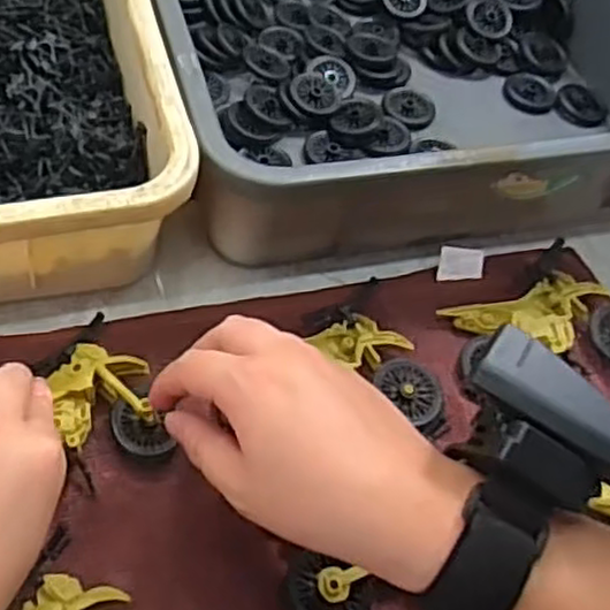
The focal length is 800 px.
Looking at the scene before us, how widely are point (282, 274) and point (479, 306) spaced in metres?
0.116

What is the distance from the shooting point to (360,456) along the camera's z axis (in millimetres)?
304

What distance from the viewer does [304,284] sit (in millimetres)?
488

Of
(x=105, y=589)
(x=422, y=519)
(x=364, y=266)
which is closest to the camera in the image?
(x=422, y=519)

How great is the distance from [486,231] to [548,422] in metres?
0.256

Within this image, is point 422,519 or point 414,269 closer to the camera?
point 422,519

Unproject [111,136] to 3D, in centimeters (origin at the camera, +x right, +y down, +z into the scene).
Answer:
(-11.2, -9.7, 44.5)

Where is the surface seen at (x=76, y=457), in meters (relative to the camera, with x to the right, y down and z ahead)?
(-0.111, 0.073, 0.386)

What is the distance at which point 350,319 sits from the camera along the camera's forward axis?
1.510ft

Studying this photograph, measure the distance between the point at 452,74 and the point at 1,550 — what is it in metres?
0.491

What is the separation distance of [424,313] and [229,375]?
19.7 centimetres

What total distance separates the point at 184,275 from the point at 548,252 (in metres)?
0.225

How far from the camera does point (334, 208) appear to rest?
44.6 centimetres

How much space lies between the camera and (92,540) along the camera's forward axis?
37.7 centimetres

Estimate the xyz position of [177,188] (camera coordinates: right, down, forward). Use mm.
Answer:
(-63, -58, 386)

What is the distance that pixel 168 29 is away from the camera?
0.447 meters

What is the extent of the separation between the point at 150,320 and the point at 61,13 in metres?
0.223

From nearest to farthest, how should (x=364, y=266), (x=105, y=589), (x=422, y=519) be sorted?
(x=422, y=519), (x=105, y=589), (x=364, y=266)

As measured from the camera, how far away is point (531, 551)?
28.6 centimetres

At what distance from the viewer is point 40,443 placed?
313 millimetres

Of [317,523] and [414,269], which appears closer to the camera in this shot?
[317,523]

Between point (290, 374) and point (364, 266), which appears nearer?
point (290, 374)

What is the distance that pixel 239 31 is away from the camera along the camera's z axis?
0.579 m
